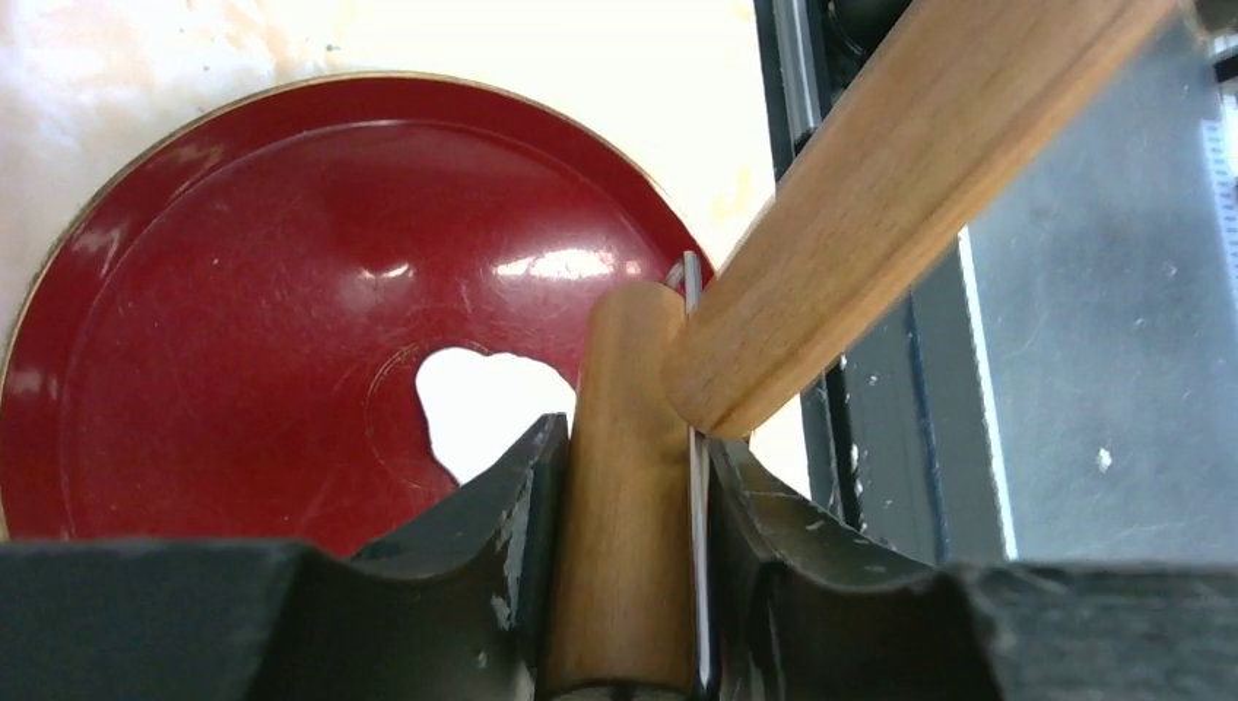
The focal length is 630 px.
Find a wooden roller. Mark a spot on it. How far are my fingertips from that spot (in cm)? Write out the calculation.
Where the fingertips would meet: at (629, 432), depth ≈ 14.9 cm
Wooden roller: at (621, 643), depth ≈ 9.4 cm
Ahead = object depth − fingertip depth = 9.4 − 14.9 = -5.5 cm
Right of the fingertips ≈ -0.1 cm
Down from the fingertips ≈ 2.4 cm
Distance = √(ahead² + right² + down²) = √((-5.5)² + (-0.1)² + 2.4²) = 6.0 cm
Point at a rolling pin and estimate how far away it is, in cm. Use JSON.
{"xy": [986, 69], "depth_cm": 7.3}
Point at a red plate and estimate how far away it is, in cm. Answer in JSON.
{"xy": [384, 218], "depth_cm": 29.0}
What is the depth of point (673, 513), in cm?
11.2
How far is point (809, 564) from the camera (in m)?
0.066
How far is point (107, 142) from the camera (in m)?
0.254
